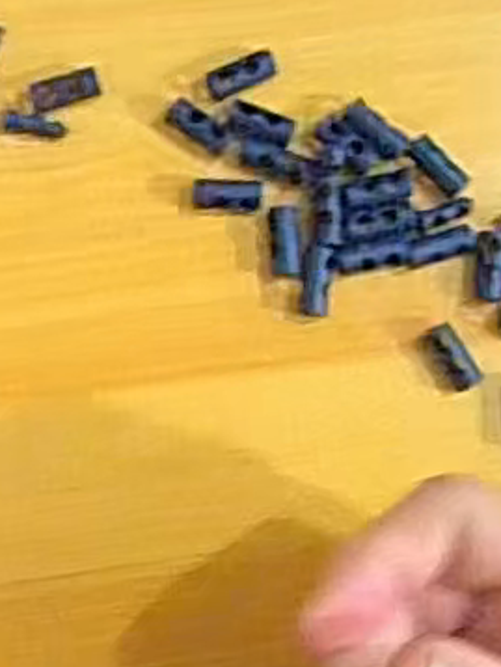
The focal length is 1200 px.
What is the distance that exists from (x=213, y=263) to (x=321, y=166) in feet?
0.125

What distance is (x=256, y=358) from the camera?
12.45 inches

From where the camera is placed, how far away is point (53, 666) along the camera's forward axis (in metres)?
0.306

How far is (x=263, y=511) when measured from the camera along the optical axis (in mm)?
314

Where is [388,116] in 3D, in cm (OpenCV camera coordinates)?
(3.6, -5.7, 32.2)

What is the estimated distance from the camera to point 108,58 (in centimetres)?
31.8

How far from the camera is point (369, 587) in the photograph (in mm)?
252

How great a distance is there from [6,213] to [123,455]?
7.1 cm

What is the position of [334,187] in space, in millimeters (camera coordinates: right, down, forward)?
(22, -38, 318)

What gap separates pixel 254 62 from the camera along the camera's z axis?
1.041ft

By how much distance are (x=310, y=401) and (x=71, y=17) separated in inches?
4.69

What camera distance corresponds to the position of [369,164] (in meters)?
0.319

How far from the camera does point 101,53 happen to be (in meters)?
0.318

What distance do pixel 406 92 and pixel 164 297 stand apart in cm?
8.5

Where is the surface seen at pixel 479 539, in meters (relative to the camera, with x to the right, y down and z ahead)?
(0.049, 0.044, 0.257)

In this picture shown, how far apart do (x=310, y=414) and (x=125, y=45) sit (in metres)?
0.109

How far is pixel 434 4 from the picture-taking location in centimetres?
33.1

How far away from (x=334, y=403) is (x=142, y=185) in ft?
0.251
